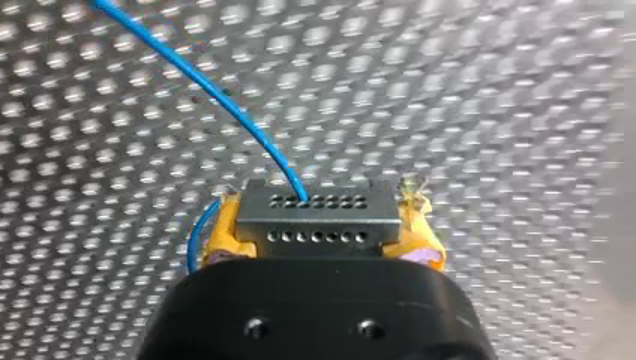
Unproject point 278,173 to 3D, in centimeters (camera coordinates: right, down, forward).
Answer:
(-2.6, -1.2, 28.5)

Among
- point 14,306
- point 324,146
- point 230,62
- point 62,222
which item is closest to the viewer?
point 230,62

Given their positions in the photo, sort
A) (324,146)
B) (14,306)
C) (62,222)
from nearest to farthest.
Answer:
1. (324,146)
2. (62,222)
3. (14,306)

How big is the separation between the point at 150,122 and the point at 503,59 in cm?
21.4

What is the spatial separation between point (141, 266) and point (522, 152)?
276mm

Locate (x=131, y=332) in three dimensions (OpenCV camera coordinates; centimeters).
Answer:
(-14.9, 11.0, 35.8)

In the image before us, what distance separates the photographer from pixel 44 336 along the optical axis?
1.184 feet

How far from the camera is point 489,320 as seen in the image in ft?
1.27

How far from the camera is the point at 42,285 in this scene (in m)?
0.33

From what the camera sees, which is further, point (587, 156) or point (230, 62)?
point (587, 156)

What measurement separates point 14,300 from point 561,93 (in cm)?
41.1

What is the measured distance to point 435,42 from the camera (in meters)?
0.26

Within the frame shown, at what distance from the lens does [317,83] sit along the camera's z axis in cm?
25.9

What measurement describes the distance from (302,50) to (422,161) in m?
0.11

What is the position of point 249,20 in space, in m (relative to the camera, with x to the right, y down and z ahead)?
(-0.037, -0.092, 0.242)

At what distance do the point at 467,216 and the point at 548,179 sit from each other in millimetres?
60

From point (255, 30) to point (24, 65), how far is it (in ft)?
0.43

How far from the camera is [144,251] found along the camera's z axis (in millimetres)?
317

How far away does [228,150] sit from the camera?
278 millimetres

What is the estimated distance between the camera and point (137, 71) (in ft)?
0.83

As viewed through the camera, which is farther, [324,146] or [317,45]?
[324,146]

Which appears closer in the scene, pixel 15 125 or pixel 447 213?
pixel 15 125

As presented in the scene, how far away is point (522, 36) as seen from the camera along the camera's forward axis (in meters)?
0.27
